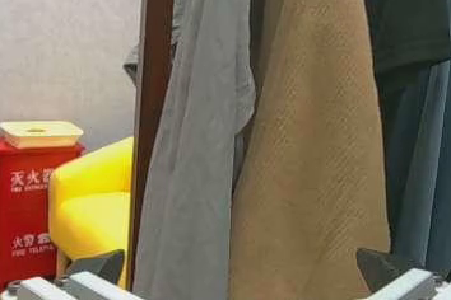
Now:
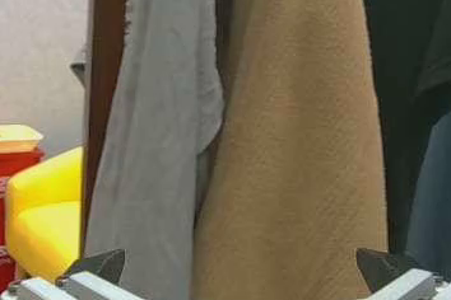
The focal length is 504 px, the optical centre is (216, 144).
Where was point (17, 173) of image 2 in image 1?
[60, 166]
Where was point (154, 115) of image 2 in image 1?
[203, 103]
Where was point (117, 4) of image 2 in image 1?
[165, 14]
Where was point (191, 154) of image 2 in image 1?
[231, 134]
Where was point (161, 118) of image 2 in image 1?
[208, 106]
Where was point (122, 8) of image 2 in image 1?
[170, 17]
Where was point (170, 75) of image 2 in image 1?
[215, 73]
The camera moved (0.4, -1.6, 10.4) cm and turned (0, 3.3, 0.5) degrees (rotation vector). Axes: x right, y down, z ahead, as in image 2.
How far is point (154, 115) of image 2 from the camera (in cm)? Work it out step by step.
Same point in image 1: (203, 103)
Lens distortion: small
Corrected for the turn = (203, 103) rotated by (0, -3.3, -0.5) degrees = (174, 103)
Disparity in x = 174 - 154 = 20 px
Pixels from centre = 174 - 216 = -42 px
Depth = (focal length * move right - pixels from centre * move ahead) / disparity = (504 * 0.4 - (-42) * 10.4) / 20 = (201.6 - (-436.8)) / 20 = 638.4 / 20 = 31.9 cm
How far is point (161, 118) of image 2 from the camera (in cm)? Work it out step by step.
Same point in image 1: (208, 106)
Lens distortion: small
Corrected for the turn = (208, 106) rotated by (0, -3.3, -0.5) degrees = (179, 106)
Disparity in x = 179 - 161 = 18 px
Pixels from centre = 179 - 216 = -37 px
Depth = (focal length * move right - pixels from centre * move ahead) / disparity = (504 * 0.4 - (-37) * 10.4) / 18 = (201.6 - (-384.8)) / 18 = 586.4 / 18 = 32.6 cm
